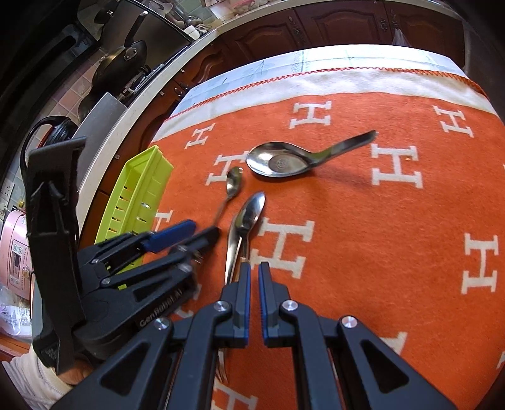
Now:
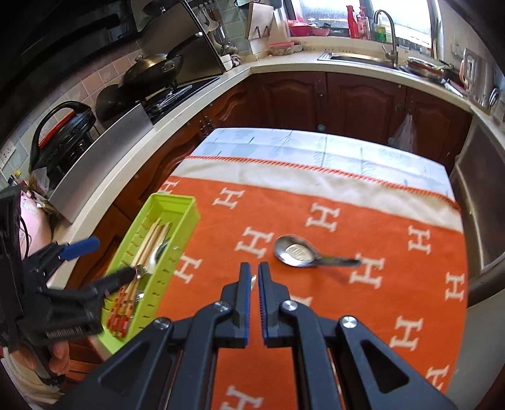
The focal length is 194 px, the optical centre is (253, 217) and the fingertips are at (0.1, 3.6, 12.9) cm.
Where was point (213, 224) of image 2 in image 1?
[185, 167]
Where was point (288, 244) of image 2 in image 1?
[268, 157]
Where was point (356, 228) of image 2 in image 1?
[360, 115]
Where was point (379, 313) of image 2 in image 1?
[434, 229]
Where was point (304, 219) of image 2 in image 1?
[285, 123]
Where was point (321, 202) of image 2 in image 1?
[305, 100]
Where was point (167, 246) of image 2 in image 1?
[138, 208]
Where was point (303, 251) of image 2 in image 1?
[291, 160]
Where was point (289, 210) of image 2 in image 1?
[266, 120]
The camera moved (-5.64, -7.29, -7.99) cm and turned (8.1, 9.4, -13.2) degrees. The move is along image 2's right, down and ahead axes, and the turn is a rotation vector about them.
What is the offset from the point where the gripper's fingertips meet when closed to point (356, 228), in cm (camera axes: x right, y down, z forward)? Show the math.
In image 1: (360, 115)
Lens distortion: too large to triangulate
Depth by eye ≈ 26.4 cm
Right of the camera ≈ 15.8 cm
Down from the camera ≈ 1.7 cm
From the fingertips = (right, down, depth) - fingertips = (15.8, 1.7, 26.4) - (0.1, 3.6, 12.9) = (15.7, -1.9, 13.5) cm
Is that point where the fingertips would close? no
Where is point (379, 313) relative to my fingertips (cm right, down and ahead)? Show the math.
In image 1: (434, 229)
Lens distortion: too large to triangulate
Depth by eye ≈ 18.8 cm
Right of the camera ≈ 16.4 cm
Down from the camera ≈ 12.4 cm
From the fingertips = (right, down, depth) - fingertips = (16.4, 12.4, 18.8) - (0.1, 3.6, 12.9) = (16.3, 8.8, 5.9) cm
Is that point where the fingertips would close? no
